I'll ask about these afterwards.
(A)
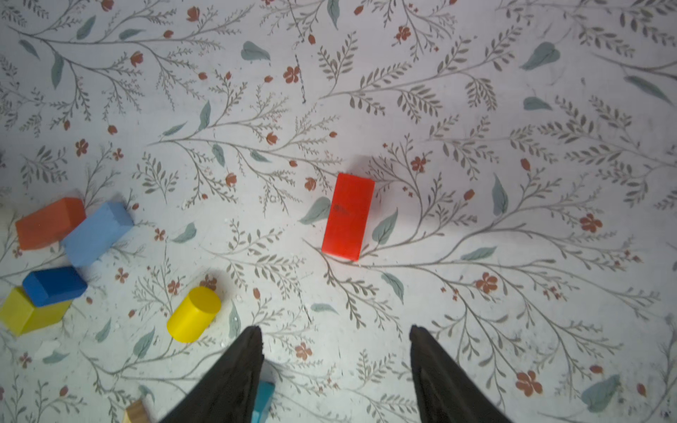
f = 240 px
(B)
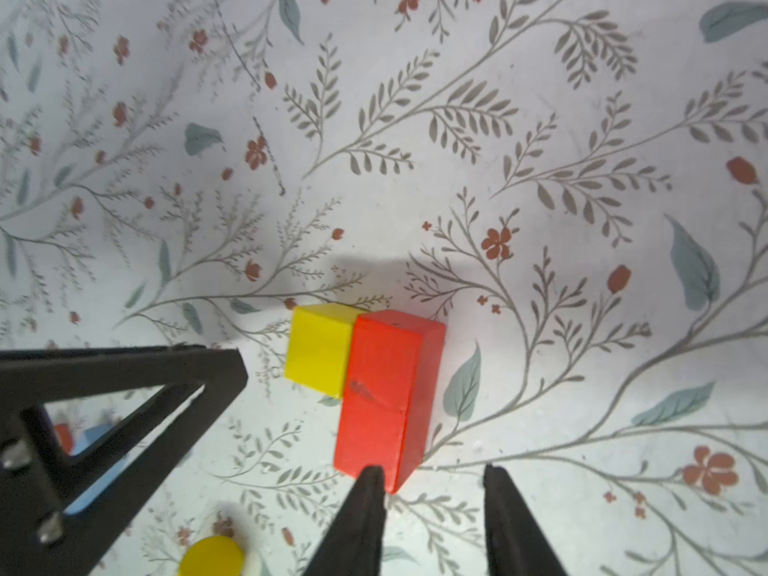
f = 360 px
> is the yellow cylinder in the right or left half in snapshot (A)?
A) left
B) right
A
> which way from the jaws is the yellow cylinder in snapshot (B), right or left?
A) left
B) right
A
